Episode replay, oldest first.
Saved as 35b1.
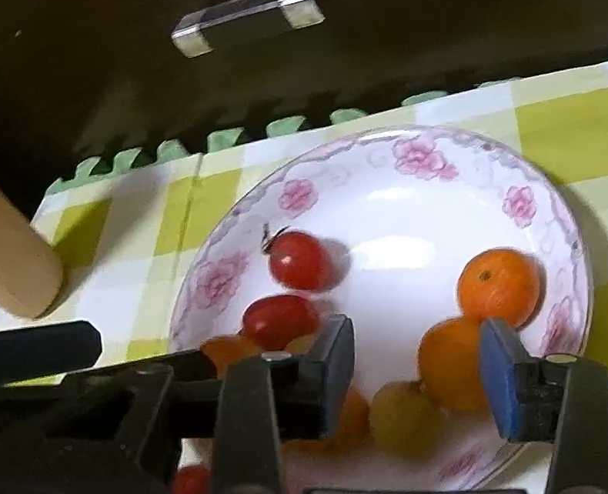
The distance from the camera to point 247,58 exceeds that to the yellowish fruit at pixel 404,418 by 0.139 meters.
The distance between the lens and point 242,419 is 0.079 meters.
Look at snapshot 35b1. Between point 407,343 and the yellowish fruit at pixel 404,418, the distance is 0.047 meters.
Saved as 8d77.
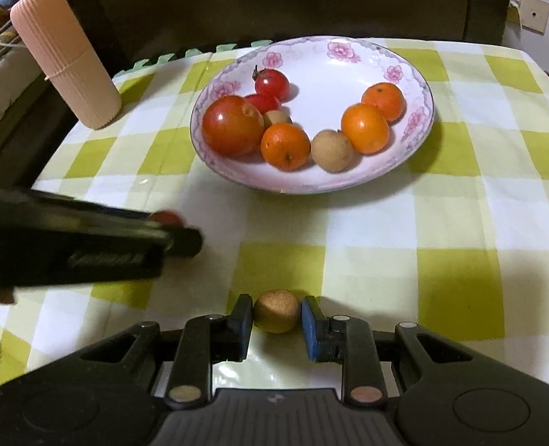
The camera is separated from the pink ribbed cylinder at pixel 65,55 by 0.218 meters.
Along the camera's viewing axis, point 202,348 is 0.075 meters out.
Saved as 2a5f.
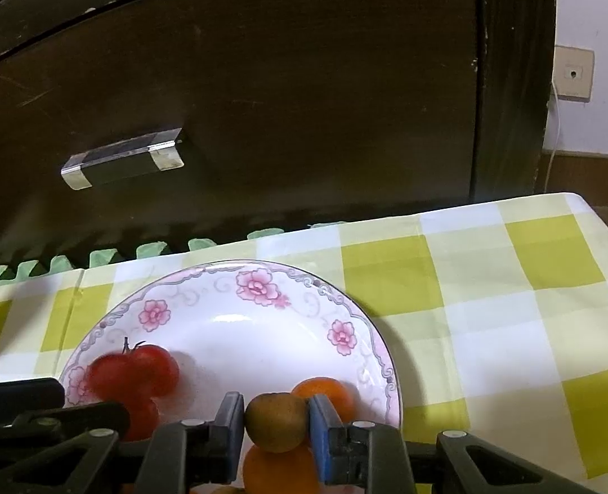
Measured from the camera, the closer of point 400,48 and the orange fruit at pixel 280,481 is the orange fruit at pixel 280,481.
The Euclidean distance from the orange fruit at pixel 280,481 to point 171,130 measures 0.209 meters.
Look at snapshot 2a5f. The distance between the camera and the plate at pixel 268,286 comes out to 0.231 meters.
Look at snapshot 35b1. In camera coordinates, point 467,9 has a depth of 0.274 meters.
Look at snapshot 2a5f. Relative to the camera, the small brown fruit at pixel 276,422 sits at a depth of 0.129 meters.
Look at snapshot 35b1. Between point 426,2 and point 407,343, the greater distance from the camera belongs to point 426,2.
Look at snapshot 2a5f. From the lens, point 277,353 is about 0.218 meters away.
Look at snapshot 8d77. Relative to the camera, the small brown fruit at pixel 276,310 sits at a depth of 0.136 meters.
